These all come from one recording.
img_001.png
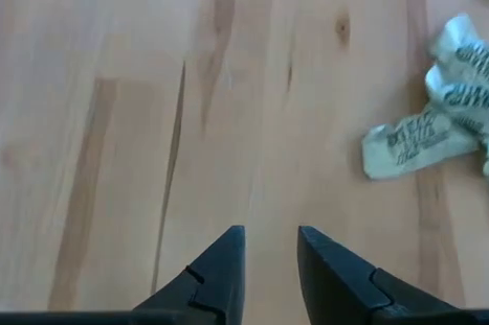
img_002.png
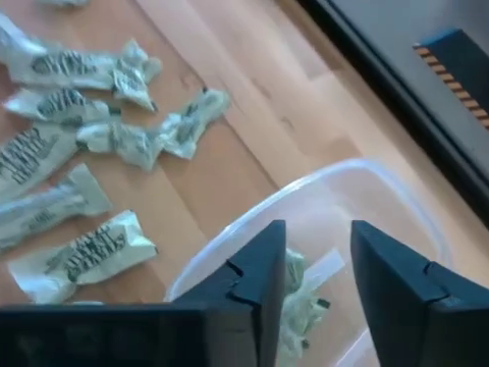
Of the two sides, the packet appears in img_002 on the left.
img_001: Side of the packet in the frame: right.
